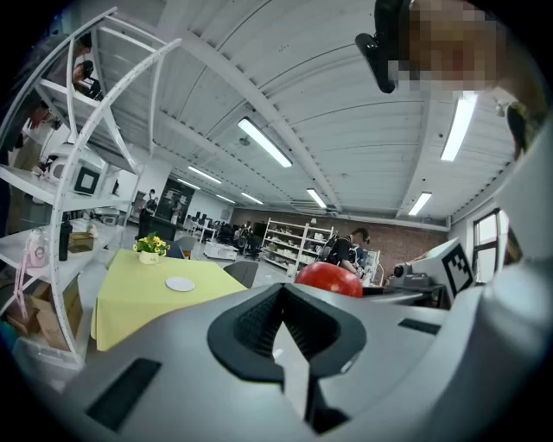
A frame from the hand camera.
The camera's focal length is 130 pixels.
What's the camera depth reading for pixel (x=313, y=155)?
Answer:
2.51 metres or so.
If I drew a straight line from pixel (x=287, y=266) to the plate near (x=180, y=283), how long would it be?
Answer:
Looks like 4.62 metres.
